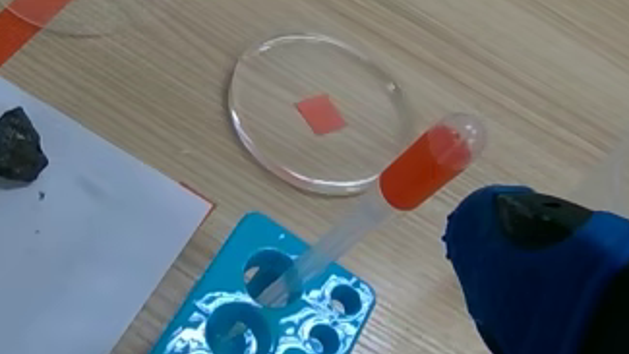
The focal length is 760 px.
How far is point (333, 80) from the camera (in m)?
0.383
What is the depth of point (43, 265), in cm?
29.6
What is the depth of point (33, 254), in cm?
29.8
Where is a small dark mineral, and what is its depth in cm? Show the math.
Position in the image: (14, 142)
Opposite edges: (3, 114), (25, 182)
Apparent span = √((25 - 3)² + (182 - 114)²) = 71 px
Actual span ≈ 2.9 cm
Distance from the camera = focal length × actual span / apparent span = 760 × 2.9 / 71 = 31.0 cm
